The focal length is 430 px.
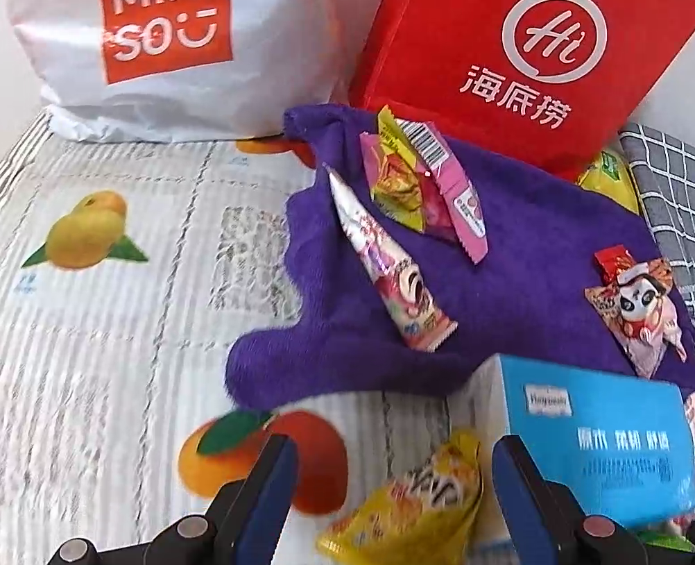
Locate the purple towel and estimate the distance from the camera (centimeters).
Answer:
(514, 270), 30.8 centimeters

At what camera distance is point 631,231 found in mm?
358

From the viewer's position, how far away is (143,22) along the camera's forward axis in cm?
21.3

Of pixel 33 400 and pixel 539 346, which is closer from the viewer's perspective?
pixel 33 400

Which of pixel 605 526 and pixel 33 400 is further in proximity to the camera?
pixel 33 400

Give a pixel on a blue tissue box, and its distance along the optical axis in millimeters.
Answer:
(604, 443), 169 millimeters

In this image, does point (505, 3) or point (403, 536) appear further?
point (505, 3)

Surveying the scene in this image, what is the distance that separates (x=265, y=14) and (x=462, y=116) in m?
0.179

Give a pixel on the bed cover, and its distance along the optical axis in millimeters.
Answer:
[56,339], 192 millimeters

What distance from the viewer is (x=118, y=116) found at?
268 millimetres

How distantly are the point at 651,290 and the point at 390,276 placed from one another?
0.669 feet

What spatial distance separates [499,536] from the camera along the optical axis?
0.148 meters

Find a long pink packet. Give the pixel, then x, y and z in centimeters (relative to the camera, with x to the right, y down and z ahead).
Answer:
(389, 270), at (2.3, -0.7, 23.6)

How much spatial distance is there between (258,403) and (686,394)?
0.307 metres

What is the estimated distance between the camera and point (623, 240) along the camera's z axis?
358 millimetres

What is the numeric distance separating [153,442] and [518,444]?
16.3 cm

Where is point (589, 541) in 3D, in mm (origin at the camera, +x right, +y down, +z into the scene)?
(45, 47, 59)

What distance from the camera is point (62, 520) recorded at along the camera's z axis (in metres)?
0.142

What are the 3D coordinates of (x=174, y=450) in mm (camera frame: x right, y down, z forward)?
(-84, 76, 179)

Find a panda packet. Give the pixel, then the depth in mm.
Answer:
[639,311], 265 mm

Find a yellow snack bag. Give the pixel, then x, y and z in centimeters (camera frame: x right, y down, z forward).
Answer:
(413,523), at (2.5, 9.5, 14.8)

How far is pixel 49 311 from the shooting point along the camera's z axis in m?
0.200

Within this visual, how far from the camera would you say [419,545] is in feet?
0.480
